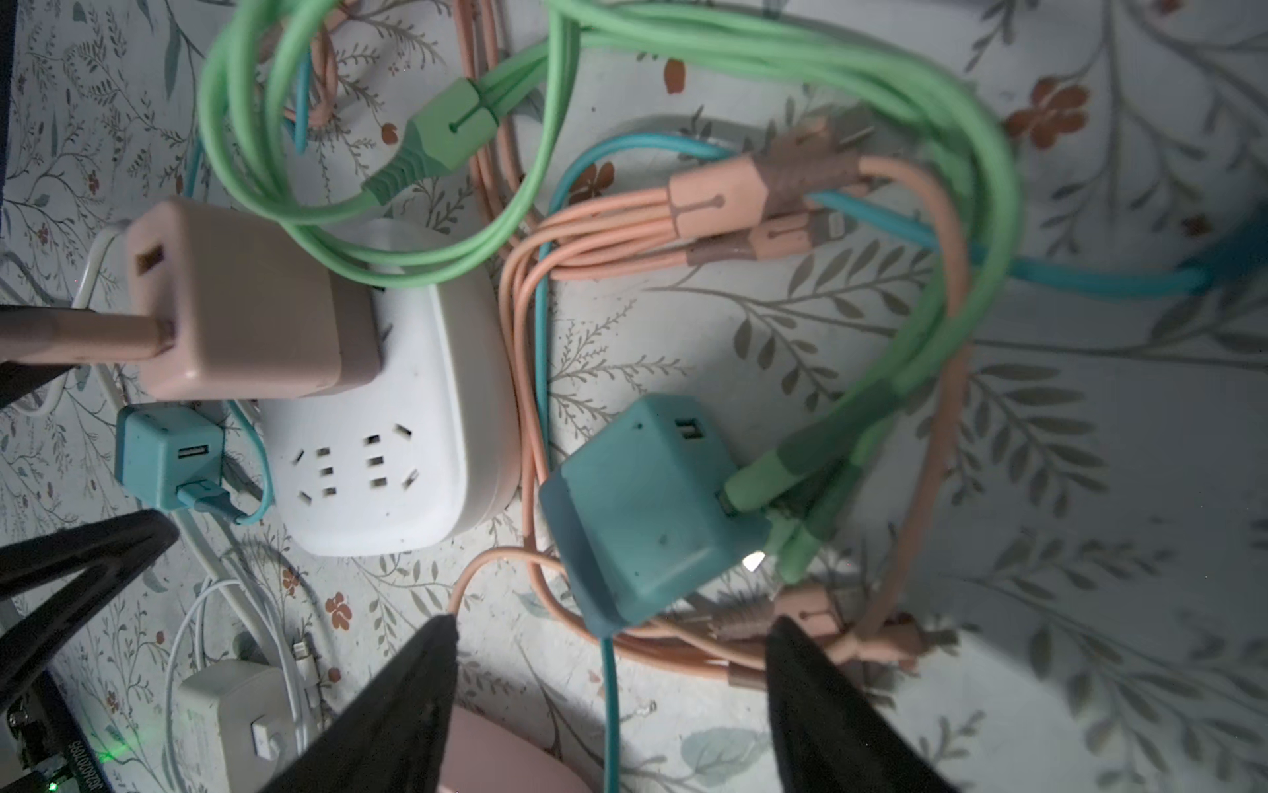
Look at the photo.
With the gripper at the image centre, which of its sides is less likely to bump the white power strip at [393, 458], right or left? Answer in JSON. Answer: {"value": "right"}
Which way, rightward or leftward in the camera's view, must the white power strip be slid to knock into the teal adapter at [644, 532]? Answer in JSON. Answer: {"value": "rightward"}
